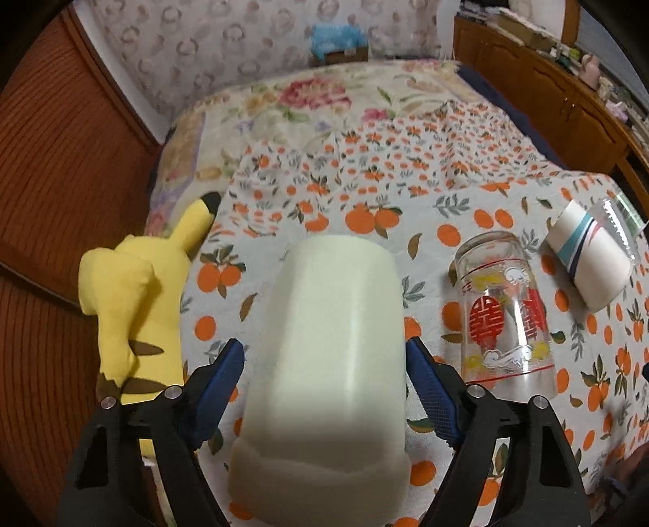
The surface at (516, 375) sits 9.0 centimeters from the camera.
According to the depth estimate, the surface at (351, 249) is 12.0 centimeters from the camera.
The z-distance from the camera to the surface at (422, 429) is 13.6 centimeters.
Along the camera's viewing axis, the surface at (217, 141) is 67.6 centimeters out.
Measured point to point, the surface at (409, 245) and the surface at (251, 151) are 58.9 centimeters apart.
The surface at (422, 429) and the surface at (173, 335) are 35.9 centimeters apart.
